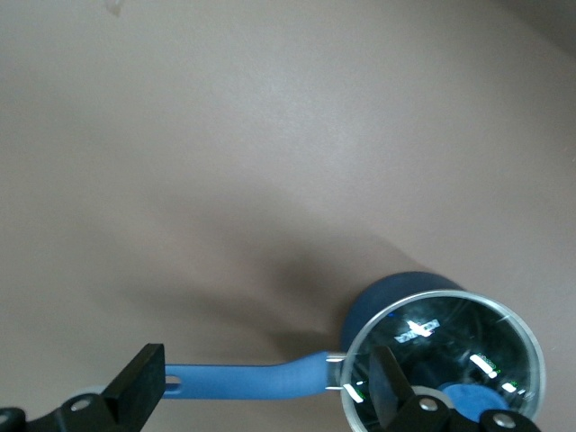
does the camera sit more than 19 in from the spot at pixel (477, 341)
No.
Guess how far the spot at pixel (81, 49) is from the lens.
Approx. 14.1 in.
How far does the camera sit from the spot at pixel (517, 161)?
Approx. 14.0 in.
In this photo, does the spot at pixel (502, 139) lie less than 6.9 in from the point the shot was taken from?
No.
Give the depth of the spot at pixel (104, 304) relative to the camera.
Approx. 15.4 in.
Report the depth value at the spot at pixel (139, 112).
Approx. 14.3 in.
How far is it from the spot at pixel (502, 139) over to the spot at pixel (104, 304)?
Approx. 18.2 in.
